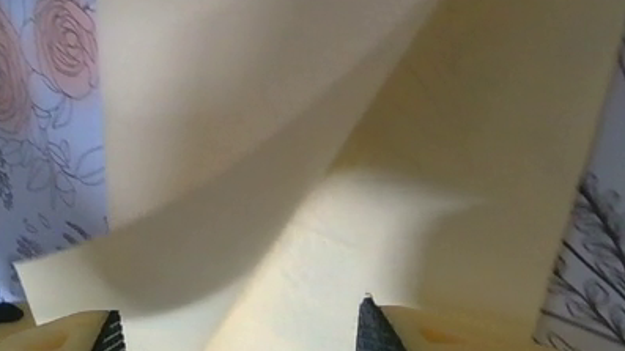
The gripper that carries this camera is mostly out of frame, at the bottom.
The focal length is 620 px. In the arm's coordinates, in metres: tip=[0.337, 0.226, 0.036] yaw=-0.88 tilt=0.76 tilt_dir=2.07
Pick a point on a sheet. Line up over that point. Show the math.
Sheet: pixel (358, 38)
Spot straight below the gripper: (333, 270)
Error right in the image ≈ 0.004 m
Error up in the image ≈ 0.044 m
Image right, in the arm's axes = (cos(yaw), sin(yaw)) = (cos(-0.88), sin(-0.88)) = (0.637, -0.771)
Image up, in the arm's axes = (-sin(yaw), cos(yaw)) = (0.771, 0.637)
Move = error right × image right + error up × image up = 0.004 × (0.637, -0.771) + 0.044 × (0.771, 0.637) = (0.036, 0.025) m
New position = tip + move = (0.337, 0.226) + (0.036, 0.025) = (0.373, 0.251) m
Length of the move = √(0.036² + 0.025²) = 0.044 m
Already lined up (within 0.02 m)? 0.044 ≥ 0.02, so no
